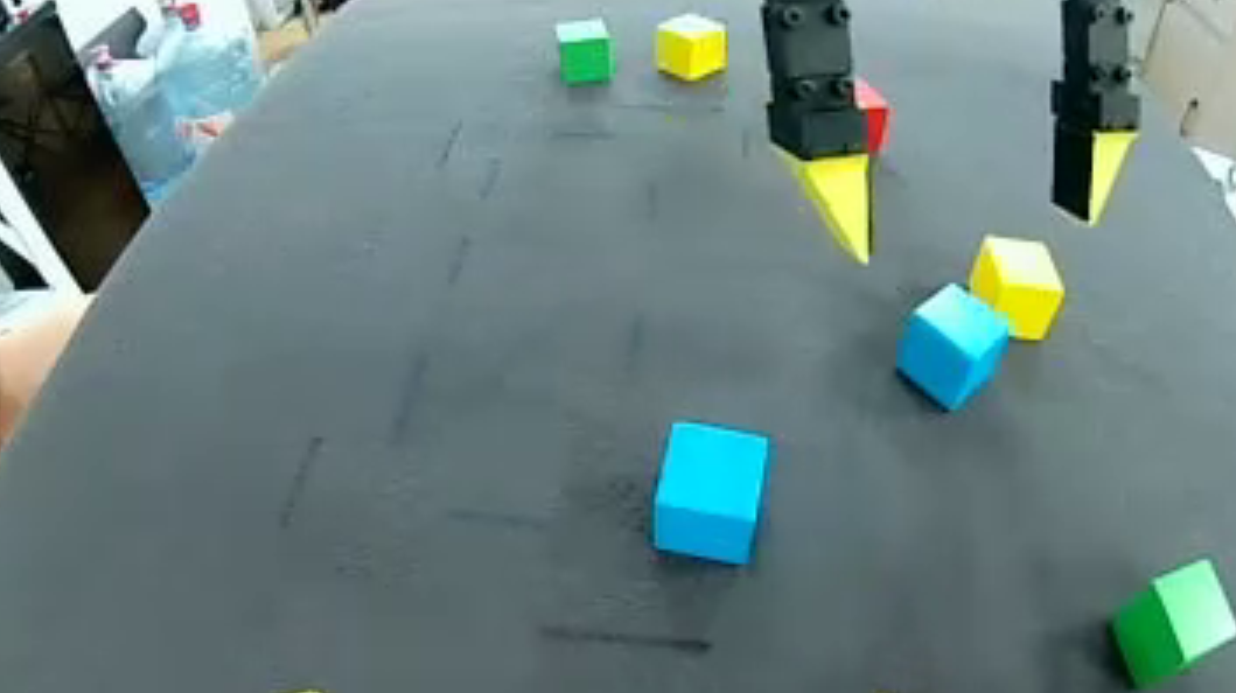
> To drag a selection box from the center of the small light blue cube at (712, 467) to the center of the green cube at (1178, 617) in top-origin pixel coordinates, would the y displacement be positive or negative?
Positive.
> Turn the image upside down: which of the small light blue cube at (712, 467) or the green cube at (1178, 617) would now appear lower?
The small light blue cube.
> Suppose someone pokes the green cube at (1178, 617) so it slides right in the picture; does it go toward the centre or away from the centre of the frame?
Away from the centre.
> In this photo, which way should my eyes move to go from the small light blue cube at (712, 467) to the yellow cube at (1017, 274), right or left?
Right.
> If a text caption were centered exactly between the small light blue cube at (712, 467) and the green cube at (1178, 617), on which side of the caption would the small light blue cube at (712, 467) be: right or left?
Left.
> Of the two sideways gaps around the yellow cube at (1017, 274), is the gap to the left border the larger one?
Yes.
